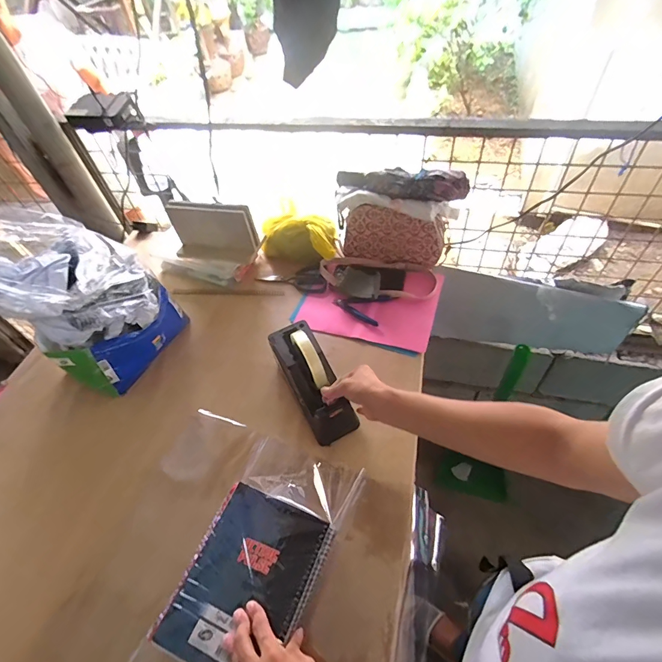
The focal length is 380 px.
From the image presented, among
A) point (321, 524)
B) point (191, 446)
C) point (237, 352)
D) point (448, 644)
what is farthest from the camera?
point (448, 644)

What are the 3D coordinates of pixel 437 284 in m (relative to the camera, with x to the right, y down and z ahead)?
(0.237, -0.103, 0.853)

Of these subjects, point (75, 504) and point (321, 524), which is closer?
point (321, 524)

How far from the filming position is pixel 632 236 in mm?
886

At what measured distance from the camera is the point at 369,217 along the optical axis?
2.766 feet

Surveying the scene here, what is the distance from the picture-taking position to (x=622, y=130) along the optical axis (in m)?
0.697

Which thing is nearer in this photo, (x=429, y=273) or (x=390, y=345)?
(x=390, y=345)

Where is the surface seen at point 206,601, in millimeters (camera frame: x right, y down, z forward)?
(-155, 336, 478)

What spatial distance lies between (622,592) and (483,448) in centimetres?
25.3

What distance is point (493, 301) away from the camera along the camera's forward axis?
42.28 inches

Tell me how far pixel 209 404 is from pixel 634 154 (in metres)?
0.941

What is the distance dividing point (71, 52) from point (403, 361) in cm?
226.1

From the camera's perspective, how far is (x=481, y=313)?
1.123 metres

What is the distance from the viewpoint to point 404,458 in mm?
614

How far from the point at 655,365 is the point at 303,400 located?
1126 mm

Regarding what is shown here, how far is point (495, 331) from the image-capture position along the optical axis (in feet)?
3.769

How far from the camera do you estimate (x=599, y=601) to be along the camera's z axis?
20.0 cm

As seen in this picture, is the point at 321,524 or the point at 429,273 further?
the point at 429,273

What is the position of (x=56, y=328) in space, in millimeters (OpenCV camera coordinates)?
(-434, -4, 605)

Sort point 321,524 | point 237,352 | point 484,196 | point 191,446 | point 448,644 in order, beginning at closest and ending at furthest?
1. point 321,524
2. point 191,446
3. point 237,352
4. point 484,196
5. point 448,644

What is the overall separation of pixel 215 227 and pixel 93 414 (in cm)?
46.5

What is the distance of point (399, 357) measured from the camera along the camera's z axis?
2.466 ft

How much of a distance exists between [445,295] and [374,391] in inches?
27.20
